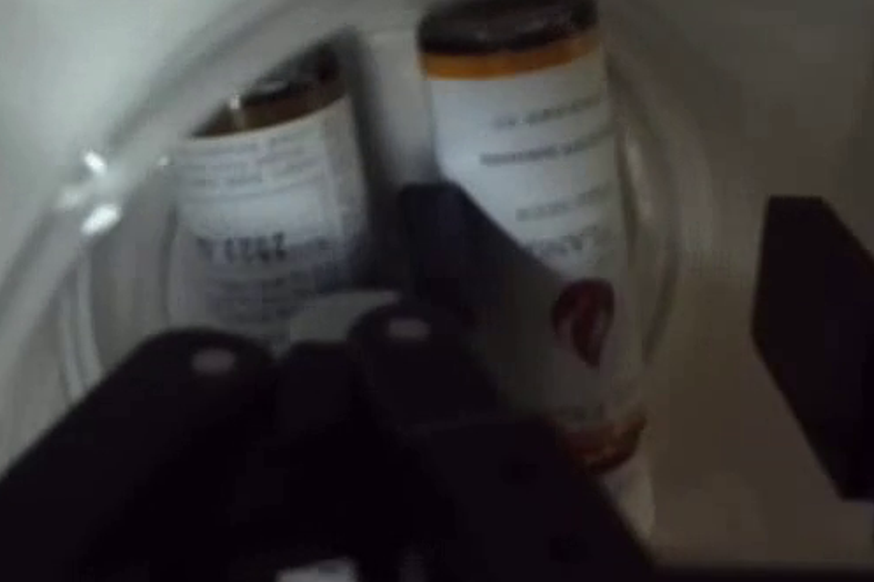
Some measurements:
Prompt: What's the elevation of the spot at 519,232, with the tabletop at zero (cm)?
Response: 2.6 cm.

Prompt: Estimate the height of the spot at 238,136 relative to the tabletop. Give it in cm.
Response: 1.7 cm.

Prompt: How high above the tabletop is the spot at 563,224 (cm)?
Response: 2.7 cm.

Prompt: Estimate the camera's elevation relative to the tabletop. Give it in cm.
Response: 17.4 cm.

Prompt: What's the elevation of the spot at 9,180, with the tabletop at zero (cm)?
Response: 0.0 cm.

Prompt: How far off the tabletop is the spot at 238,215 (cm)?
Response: 1.8 cm.

